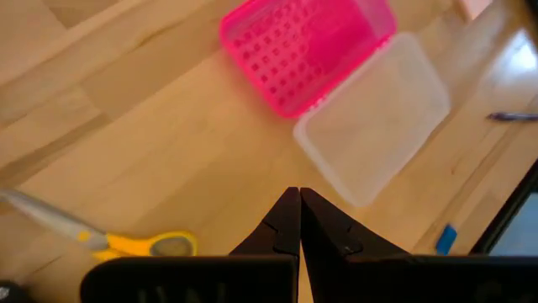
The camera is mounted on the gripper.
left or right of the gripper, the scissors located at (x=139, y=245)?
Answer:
From what I can see, left.
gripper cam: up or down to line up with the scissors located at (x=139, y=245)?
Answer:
Shift down.
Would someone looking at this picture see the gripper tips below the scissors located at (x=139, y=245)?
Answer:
No.
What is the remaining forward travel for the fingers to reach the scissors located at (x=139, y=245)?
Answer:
Approx. 13.2 cm.
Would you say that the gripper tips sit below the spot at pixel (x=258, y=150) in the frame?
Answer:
Yes.
